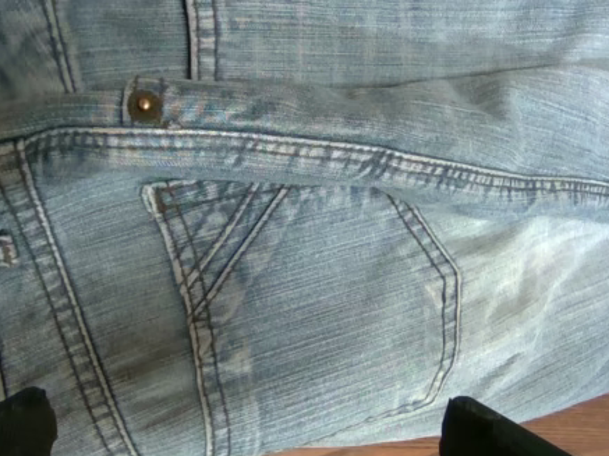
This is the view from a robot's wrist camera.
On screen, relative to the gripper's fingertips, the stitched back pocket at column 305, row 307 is higher.
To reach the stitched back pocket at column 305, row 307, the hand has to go right.
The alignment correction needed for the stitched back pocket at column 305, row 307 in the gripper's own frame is 2.3 cm to the right and 3.0 cm down.
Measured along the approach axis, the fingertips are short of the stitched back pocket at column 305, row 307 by 8.6 cm.
